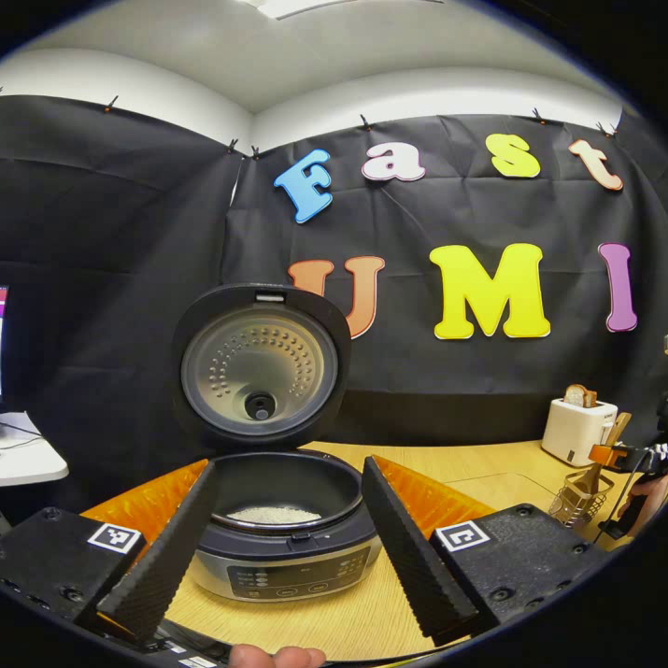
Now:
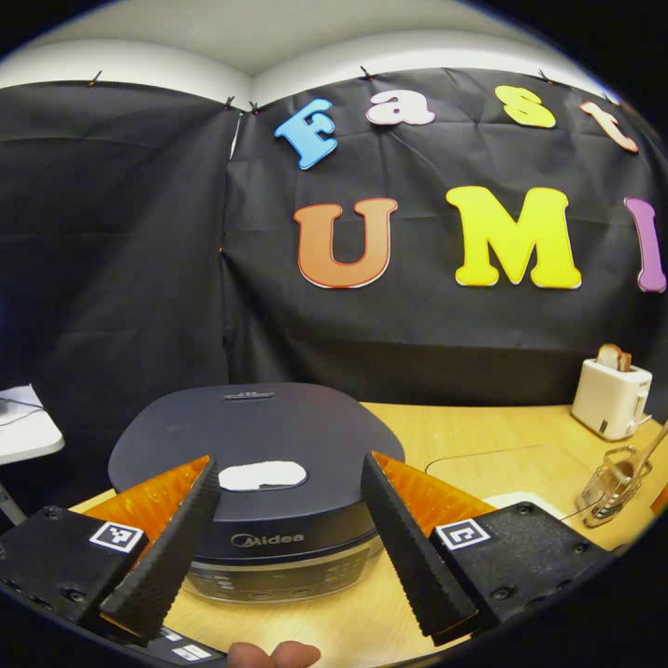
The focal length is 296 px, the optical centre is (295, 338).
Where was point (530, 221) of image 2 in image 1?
[505, 278]
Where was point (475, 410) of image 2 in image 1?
[451, 450]
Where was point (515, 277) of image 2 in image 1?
[488, 331]
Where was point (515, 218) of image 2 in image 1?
[491, 275]
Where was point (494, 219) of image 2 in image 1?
[472, 277]
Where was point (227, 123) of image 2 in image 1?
[229, 168]
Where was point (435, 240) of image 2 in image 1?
[418, 297]
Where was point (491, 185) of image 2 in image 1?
[472, 243]
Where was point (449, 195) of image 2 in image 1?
[433, 255]
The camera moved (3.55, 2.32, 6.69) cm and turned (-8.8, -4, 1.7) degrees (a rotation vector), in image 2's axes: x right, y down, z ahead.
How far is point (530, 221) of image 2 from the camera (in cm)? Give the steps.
In image 1: (505, 278)
Lens distortion: too large to triangulate
Estimated depth ≈ 46.9 cm
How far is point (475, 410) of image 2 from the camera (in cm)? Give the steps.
In image 1: (451, 450)
Lens distortion: too large to triangulate
Estimated depth ≈ 61.5 cm
